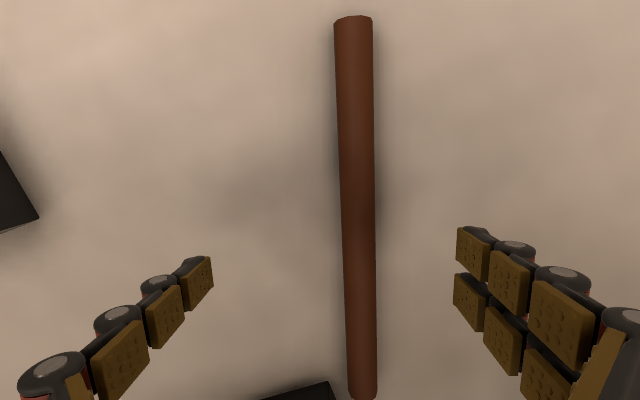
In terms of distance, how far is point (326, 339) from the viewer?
0.247 meters

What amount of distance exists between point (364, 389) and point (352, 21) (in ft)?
0.836

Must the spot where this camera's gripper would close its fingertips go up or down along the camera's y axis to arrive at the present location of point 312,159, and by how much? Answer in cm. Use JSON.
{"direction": "up", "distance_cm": 6.6}

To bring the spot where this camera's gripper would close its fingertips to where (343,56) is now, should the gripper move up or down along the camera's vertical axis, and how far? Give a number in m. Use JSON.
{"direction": "up", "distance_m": 0.123}

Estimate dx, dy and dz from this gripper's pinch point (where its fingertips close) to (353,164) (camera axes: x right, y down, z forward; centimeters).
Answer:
(1.5, -6.0, 2.6)

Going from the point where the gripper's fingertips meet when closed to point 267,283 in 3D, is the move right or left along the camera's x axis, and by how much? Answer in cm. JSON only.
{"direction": "left", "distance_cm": 4.8}

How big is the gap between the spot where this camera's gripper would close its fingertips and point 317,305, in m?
0.090

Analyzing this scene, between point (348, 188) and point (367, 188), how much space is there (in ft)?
0.041

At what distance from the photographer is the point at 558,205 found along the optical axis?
215mm

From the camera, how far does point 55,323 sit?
0.830 ft

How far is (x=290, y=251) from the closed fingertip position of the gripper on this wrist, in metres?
0.072

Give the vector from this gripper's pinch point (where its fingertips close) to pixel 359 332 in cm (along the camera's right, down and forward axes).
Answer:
(2.3, 5.9, 5.3)

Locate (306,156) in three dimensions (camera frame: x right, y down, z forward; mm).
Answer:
(-10, -31, 214)

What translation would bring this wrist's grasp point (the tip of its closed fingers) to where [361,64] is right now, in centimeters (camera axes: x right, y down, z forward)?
(1.8, -11.8, 1.2)

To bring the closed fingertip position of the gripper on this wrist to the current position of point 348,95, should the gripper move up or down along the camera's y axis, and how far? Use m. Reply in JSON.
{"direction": "up", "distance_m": 0.101}

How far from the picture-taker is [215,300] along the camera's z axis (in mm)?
243

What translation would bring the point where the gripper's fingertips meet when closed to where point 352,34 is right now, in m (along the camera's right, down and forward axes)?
(0.013, -0.134, 0.009)

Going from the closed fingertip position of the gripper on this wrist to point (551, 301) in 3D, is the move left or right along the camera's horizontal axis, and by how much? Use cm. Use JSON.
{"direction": "right", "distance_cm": 6.4}

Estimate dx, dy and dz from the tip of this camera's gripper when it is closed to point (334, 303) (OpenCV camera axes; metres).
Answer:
(0.006, 0.046, 0.075)
